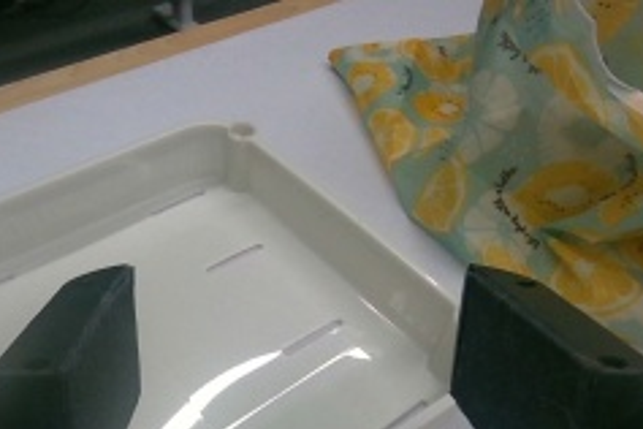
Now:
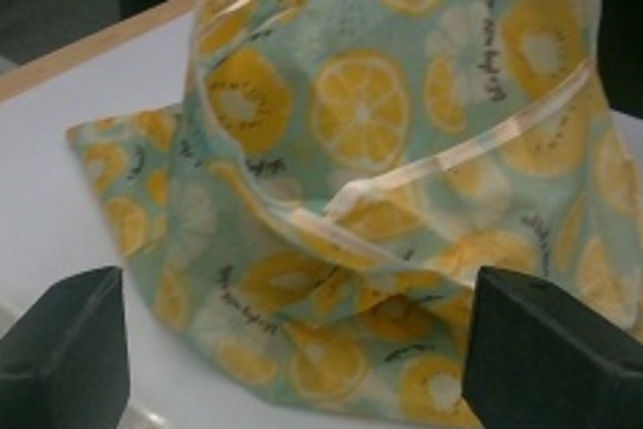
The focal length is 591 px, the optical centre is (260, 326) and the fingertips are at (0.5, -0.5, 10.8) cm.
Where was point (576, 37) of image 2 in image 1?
out of view
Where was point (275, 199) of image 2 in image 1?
[616, 78]
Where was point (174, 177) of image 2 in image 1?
[484, 70]
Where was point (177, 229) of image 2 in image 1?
[476, 120]
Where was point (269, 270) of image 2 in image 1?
[553, 179]
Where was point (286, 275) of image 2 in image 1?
[567, 188]
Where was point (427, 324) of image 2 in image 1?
out of view
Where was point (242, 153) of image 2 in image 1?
[595, 29]
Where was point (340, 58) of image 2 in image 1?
out of view
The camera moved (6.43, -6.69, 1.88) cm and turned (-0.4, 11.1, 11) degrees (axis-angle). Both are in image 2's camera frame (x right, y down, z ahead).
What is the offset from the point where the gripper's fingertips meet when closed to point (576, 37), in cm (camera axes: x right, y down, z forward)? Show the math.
In image 1: out of view, so can't triangulate
Estimated depth ≈ 25.0 cm
Right of the camera ≈ 13.5 cm
Down from the camera ≈ -12.3 cm
Offset = (right, down, depth) - fingertips = (13.5, -12.3, 25.0) - (0.5, -0.5, 10.8) = (13.0, -11.8, 14.2) cm
Between the fingers? no
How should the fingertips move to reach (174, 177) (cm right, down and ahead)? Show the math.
In image 1: (484, 70)
Lens distortion: small
With the camera's turn undone = (484, 70) rotated by (0.4, -11.1, -11) degrees = (312, 51)
Parallax in x = 312 - 174 = 138 px
Pixels from centre = 312 - 260 = 52 px
Depth = (focal length * move right - pixels from centre * move ahead) / parallax = (591 * 6.43 - 52 * 1.88) / 138 = (3800.13 - 97.76) / 138 = 3702.37 / 138 = 26.8 cm
Right of the camera = (x - centre x) * depth / focal length = (174 - 260) * 26.8 / 591 = -3.9 cm
Down from the camera = (y - centre y) * depth / focal length = (177 - 326) * 26.8 / 591 = -6.8 cm
Offset = (right, down, depth) - fingertips = (-3.9, -6.8, 26.8) - (0.5, -0.5, 10.8) = (-4.4, -6.3, 16.0) cm
Between the fingers? no
